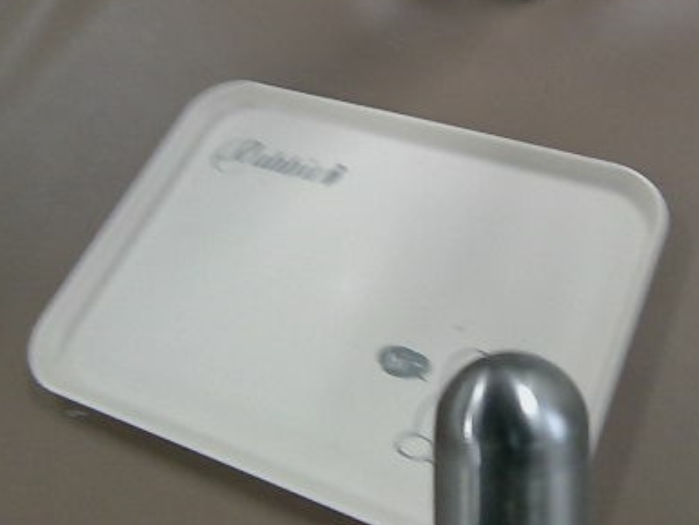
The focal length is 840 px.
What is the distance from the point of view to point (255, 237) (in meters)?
0.484

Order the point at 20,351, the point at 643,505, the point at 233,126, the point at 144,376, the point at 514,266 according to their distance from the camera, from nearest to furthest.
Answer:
the point at 643,505 < the point at 514,266 < the point at 144,376 < the point at 20,351 < the point at 233,126

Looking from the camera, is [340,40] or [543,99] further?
[340,40]

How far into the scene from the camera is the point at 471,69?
49.9cm

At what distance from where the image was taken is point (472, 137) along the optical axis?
47.5 cm

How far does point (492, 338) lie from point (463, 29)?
8.17 inches

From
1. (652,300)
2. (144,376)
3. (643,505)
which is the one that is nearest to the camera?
(643,505)

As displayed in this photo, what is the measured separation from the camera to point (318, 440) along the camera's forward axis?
16.48 inches

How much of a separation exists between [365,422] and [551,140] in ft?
0.608

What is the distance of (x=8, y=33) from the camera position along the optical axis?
0.621 metres

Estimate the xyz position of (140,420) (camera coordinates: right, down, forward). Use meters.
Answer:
(-0.106, 0.080, 0.450)

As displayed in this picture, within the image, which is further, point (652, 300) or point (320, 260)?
point (320, 260)

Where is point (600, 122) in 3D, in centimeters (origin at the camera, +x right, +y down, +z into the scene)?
(14.1, -7.9, 45.9)

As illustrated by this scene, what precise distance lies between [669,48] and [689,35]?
0.015 m

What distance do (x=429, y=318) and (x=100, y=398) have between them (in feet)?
0.583

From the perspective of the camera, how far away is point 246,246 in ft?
1.583

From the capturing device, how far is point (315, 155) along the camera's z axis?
0.499 metres

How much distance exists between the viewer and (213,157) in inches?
20.37

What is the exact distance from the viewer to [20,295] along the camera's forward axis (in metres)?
0.510

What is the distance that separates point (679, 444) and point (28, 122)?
1.471 ft

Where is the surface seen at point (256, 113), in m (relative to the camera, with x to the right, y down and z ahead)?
(-0.057, -0.093, 0.525)

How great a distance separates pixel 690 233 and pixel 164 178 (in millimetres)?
306
